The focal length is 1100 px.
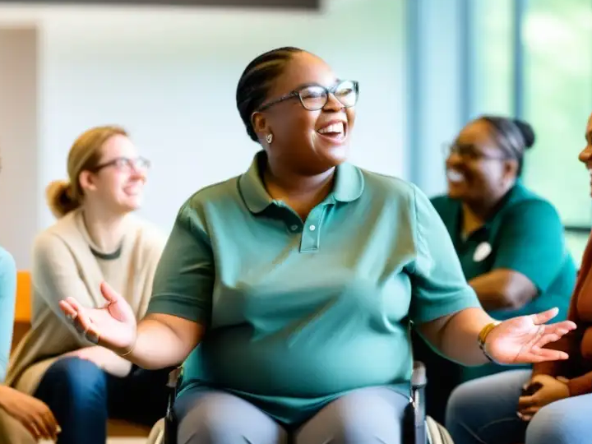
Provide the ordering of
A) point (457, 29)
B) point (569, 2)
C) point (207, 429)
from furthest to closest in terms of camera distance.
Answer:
point (457, 29)
point (569, 2)
point (207, 429)

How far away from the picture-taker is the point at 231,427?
1.92 metres

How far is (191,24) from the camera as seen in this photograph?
755 centimetres

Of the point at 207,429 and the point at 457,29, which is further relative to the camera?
the point at 457,29

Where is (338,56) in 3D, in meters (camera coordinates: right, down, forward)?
(0.29, -1.14, 7.65)

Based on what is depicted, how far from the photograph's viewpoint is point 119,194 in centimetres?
318

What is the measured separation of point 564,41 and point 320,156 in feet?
12.1

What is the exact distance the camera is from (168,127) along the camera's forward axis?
7.59m

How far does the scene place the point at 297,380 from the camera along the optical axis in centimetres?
204

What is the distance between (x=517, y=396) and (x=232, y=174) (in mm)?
5218

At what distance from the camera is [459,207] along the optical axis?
3375 mm

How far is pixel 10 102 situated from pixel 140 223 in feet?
13.9

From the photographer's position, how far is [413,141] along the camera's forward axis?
7.73m

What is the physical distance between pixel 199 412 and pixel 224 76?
5828 millimetres

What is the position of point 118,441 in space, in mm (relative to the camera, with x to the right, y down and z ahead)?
(-737, 915, 4570)

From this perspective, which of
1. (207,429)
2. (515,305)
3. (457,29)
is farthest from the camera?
(457,29)

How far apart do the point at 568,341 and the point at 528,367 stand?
0.45 meters

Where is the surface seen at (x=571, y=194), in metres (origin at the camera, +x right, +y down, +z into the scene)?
(1.37, -0.14, 5.54)

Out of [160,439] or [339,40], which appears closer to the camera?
[160,439]

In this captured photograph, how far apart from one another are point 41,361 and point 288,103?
48.5 inches

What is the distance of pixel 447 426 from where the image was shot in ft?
8.93

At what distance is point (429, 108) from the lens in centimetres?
754

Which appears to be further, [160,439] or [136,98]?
[136,98]
